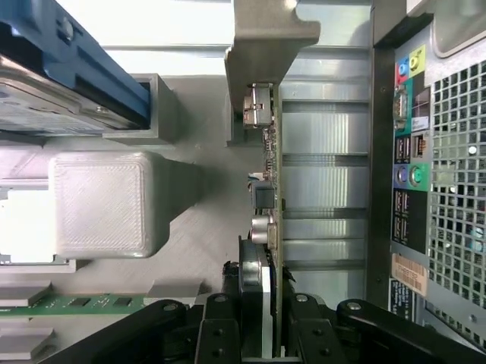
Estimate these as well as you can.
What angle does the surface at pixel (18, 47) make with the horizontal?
84°

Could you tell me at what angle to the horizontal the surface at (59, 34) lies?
86°

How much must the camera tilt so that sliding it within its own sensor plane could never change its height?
4°

